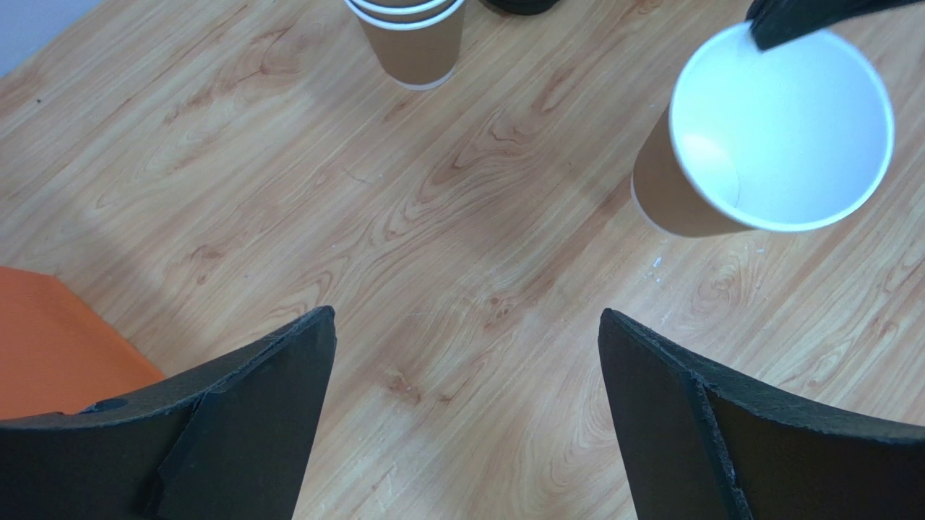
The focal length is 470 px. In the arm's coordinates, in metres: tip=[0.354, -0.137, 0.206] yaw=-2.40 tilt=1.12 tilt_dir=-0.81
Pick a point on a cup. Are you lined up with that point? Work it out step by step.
Cup: pixel (766, 154)
Where the gripper would land, going straight down: (479, 355)
Offset right in the image ≈ 0.144 m
Offset up in the image ≈ 0.092 m
Image right, in the arm's axes = (cos(yaw), sin(yaw)) = (cos(-2.40), sin(-2.40)) = (-0.737, -0.675)
Image up, in the arm's axes = (-sin(yaw), cos(yaw)) = (0.675, -0.737)
Move = offset right · image right + offset up · image up = 0.144 · (-0.737, -0.675) + 0.092 · (0.675, -0.737) = (-0.044, -0.165) m
New position = tip + move = (0.354, -0.137) + (-0.044, -0.165) = (0.310, -0.302) m
Length of the move = √((-0.044)² + (-0.165)²) = 0.171 m
Lined up (within 0.02 m)? 0.171 ≥ 0.02, so no
